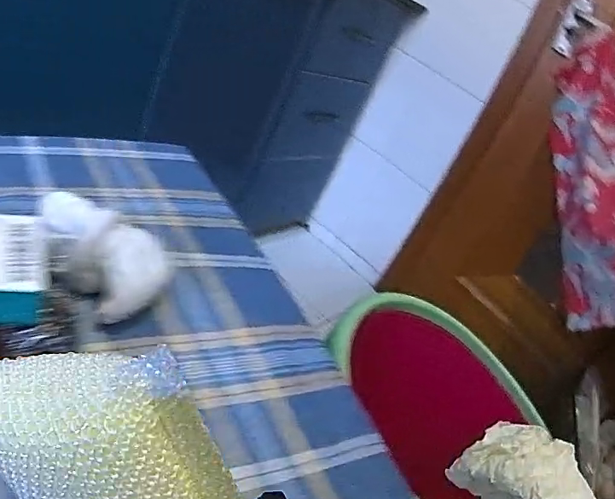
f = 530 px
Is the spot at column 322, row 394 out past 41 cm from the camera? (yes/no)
No
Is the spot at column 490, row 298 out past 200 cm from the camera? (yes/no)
No
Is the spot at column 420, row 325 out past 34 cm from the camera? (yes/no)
Yes
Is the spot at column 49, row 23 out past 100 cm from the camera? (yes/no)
No
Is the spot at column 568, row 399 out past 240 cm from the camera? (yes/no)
No
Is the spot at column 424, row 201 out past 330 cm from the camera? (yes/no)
No
